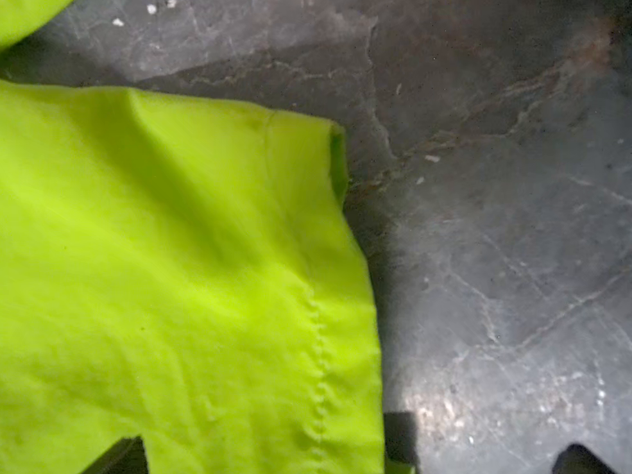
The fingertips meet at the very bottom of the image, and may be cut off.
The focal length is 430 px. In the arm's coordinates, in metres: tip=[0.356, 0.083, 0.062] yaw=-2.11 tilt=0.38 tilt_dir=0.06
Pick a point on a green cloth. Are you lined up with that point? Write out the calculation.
Green cloth: pixel (59, 270)
Spot straight below the gripper: (375, 381)
Offset right in the image ≈ -0.105 m
Offset up in the image ≈ 0.026 m
Image right, in the arm's axes = (cos(yaw), sin(yaw)) = (cos(-2.11), sin(-2.11)) = (-0.513, -0.858)
Image up, in the arm's axes = (-sin(yaw), cos(yaw)) = (0.858, -0.513)
Move = offset right × image right + offset up × image up = -0.105 × (-0.513, -0.858) + 0.026 × (0.858, -0.513) = (0.076, 0.077) m
Target = tip + move = (0.356, 0.083) + (0.076, 0.077) = (0.432, 0.160) m
Length of the move = √(0.076² + 0.077²) = 0.108 m
Lined up (within 0.02 m)? 0.108 ≥ 0.02, so no
